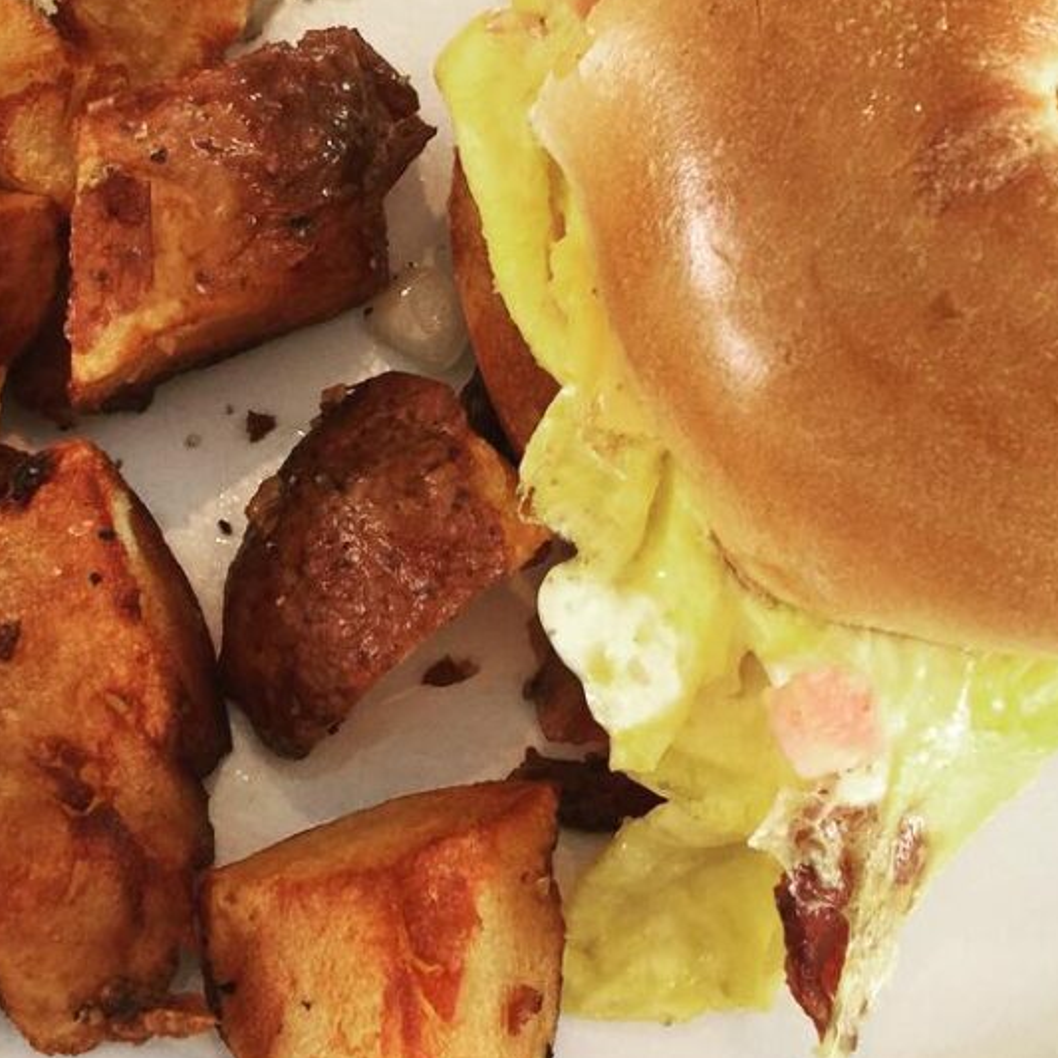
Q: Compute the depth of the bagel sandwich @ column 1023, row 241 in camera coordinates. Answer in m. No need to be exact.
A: 0.26 m.
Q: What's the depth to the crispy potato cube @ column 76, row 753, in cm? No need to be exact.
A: 29 cm.
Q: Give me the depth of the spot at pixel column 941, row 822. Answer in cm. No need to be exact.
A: 30 cm.
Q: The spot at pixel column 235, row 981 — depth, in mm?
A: 297 mm.
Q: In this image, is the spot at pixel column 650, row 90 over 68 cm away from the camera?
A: No.
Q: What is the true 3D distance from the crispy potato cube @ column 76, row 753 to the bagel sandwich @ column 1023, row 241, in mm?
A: 108 mm.
